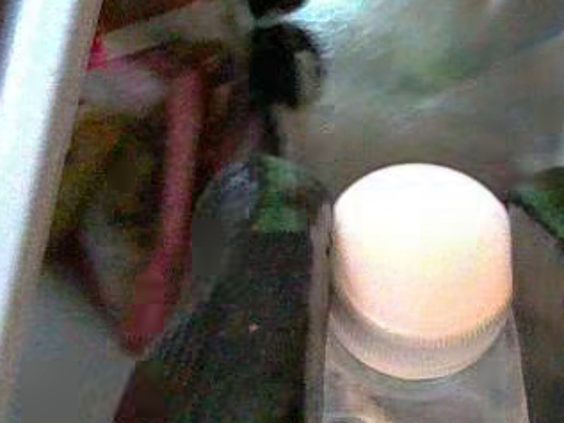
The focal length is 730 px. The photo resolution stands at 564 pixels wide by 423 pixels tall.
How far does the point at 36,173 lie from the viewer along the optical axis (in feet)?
0.47

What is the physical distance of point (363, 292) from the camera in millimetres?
91

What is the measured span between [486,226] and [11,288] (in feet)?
0.31

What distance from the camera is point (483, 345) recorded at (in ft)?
0.31

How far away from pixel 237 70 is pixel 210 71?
1.5cm

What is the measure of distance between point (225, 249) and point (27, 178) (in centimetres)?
7.9

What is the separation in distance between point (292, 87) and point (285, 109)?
19 millimetres

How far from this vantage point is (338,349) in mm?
110

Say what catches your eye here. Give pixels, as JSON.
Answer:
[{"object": "clear bottle", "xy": [420, 340]}]

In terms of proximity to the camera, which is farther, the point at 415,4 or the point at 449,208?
the point at 415,4

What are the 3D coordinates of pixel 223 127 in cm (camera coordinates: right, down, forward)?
(-3.3, -4.9, 42.2)

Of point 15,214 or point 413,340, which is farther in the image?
point 15,214

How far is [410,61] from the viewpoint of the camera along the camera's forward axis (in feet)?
1.27

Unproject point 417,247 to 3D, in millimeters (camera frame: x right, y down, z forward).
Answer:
(17, 5, 92)

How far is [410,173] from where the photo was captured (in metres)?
0.10

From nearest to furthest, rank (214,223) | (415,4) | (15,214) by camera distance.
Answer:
(214,223)
(15,214)
(415,4)

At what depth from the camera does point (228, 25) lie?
0.42m

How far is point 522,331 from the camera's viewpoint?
0.304ft
